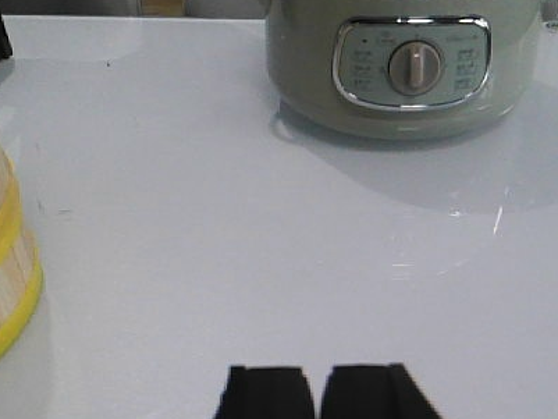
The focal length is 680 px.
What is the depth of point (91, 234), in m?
0.510
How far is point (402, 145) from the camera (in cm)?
60.3
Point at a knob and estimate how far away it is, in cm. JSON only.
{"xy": [415, 63], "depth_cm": 51.9}
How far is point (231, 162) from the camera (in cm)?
58.6
